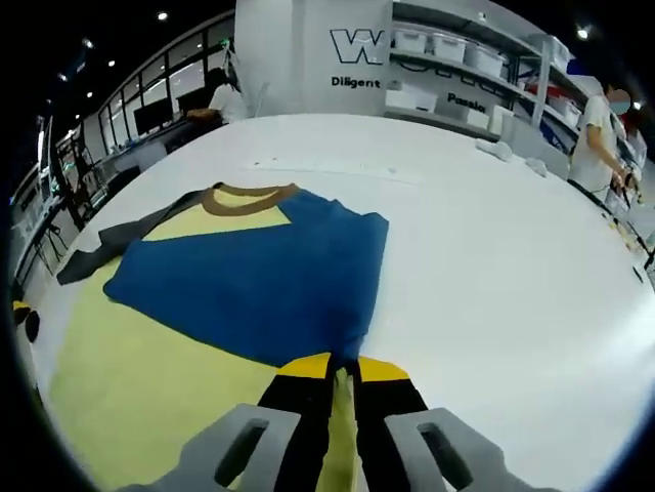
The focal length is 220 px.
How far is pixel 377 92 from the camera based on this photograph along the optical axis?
5.981 feet

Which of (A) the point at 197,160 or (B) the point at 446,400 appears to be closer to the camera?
(B) the point at 446,400

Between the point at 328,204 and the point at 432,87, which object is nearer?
the point at 328,204

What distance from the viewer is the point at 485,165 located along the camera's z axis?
1.343 feet

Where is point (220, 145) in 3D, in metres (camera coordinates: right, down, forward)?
(-0.328, -0.308, 0.474)

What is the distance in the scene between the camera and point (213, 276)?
6.00 inches

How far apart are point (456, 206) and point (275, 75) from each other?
7.820 ft

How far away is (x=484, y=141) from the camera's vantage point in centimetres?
51.5

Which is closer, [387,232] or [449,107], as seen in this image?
[387,232]

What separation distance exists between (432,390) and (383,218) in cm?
15.8

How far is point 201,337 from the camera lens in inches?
4.74

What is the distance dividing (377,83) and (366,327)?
2.529 m

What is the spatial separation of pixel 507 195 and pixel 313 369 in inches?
16.56

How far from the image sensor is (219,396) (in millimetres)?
97

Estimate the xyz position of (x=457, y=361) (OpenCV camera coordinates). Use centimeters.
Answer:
(8.0, 7.0, 11.7)

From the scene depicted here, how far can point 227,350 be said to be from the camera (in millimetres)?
118

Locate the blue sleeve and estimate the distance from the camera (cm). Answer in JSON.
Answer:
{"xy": [256, 277], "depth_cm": 15.3}

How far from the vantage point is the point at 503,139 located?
1127 mm
